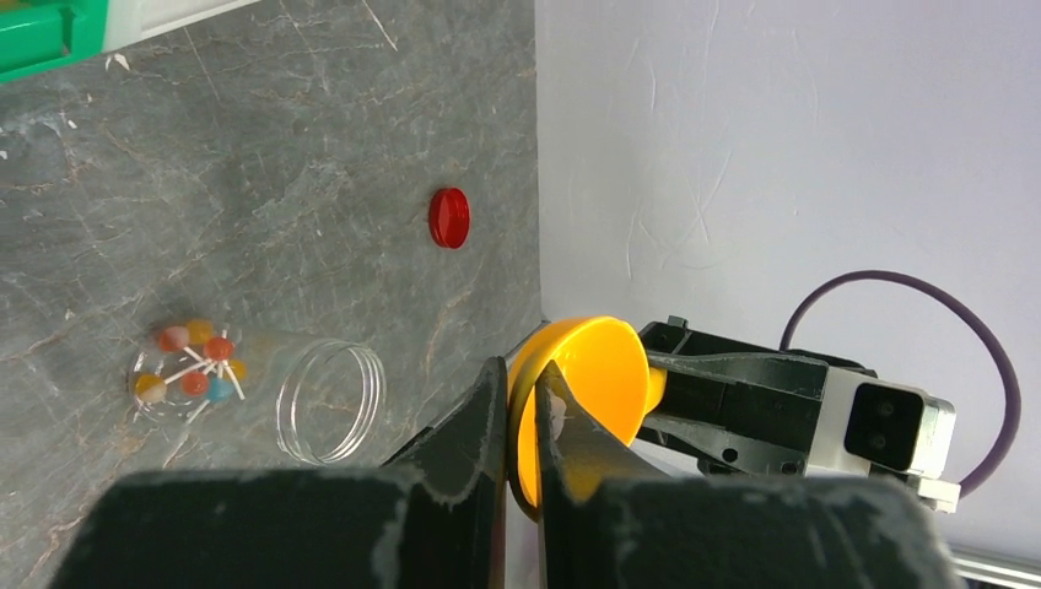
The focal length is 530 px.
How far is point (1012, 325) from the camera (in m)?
0.680
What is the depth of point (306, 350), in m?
0.392
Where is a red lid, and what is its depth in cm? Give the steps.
Pixel: (448, 217)
Edges: (449, 187), (449, 249)
Size in the image = 249 - 187 = 62 px
Actual size ~ 6.5 cm
Distance from the camera = focal length * actual size / size in the image = 530 * 6.5 / 62 = 55.6 cm
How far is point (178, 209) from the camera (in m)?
0.296
